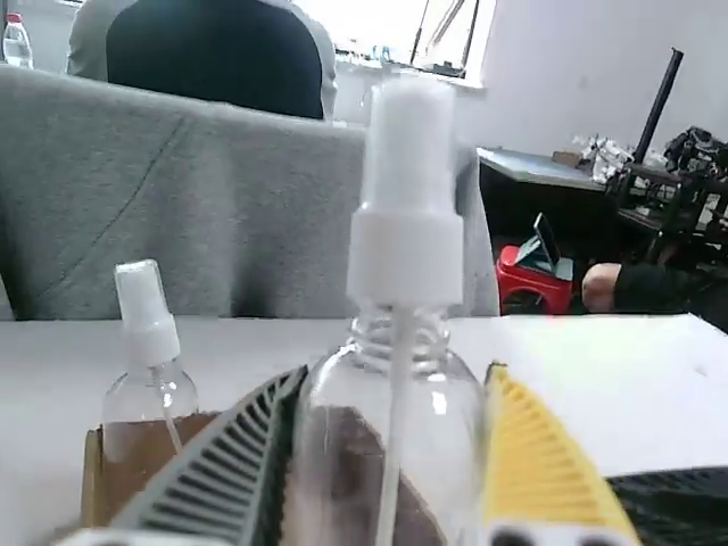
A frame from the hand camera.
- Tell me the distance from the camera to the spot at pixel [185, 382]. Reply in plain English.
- I'd estimate 255 mm.
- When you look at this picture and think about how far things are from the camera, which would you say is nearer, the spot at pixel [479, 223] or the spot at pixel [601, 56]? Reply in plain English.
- That's the spot at pixel [479, 223].
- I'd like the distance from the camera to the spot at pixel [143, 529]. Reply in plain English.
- Roughly 74 mm.
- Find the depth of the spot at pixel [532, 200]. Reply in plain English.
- The camera is 2155 mm from the spot at pixel [532, 200].
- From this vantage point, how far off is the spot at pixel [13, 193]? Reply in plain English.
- Roughly 413 mm.
